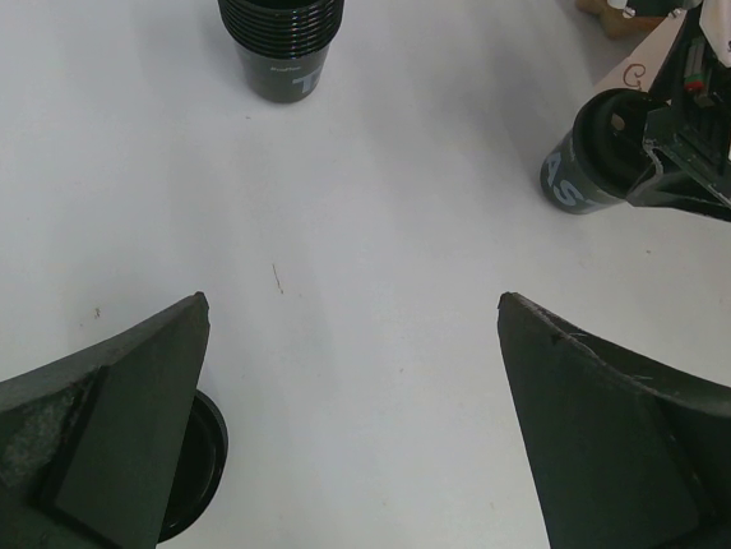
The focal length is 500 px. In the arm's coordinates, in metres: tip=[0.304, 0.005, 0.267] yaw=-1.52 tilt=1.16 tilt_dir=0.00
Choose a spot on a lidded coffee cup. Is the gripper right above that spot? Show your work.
Lidded coffee cup: pixel (578, 171)
Going straight down, the gripper lands at: (319, 357)
Error right in the picture ≈ 0.195 m
Error up in the picture ≈ 0.134 m
Picture right, in the arm's axes = (cos(yaw), sin(yaw)) = (cos(-1.52), sin(-1.52)) = (0.051, -0.999)
Picture up, in the arm's axes = (-sin(yaw), cos(yaw)) = (0.999, 0.051)
Move = error right × picture right + error up × picture up = 0.195 × (0.051, -0.999) + 0.134 × (0.999, 0.051) = (0.144, -0.188) m
Target = tip + move = (0.304, 0.005) + (0.144, -0.188) = (0.448, -0.183) m
Distance to move = √(0.144² + (-0.188)²) = 0.237 m
Lined up (within 0.02 m)? 0.237 ≥ 0.02, so no
